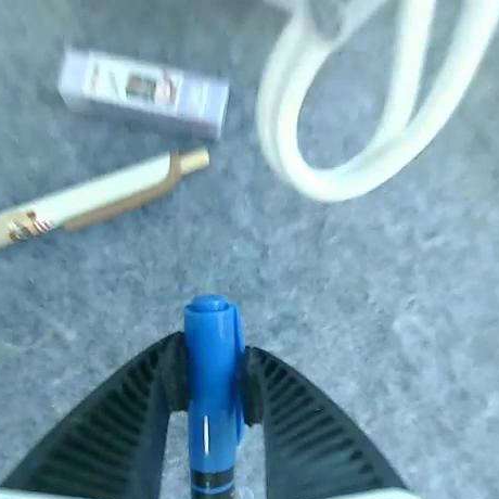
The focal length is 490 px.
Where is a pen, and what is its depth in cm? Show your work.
Pixel: (81, 205)
Endpoints: (36, 200), (48, 231)
Span in the image = √((48 − 36)² + (231 − 200)²) = 33 px
True span ≈ 1.2 cm
Depth = focal length × true span / span in the image = 490 × 1.2 / 33 = 17.8 cm
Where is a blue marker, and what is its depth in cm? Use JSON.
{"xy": [214, 341], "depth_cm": 12.5}
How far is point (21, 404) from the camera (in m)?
0.171
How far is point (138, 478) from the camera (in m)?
0.084
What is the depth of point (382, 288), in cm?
19.3
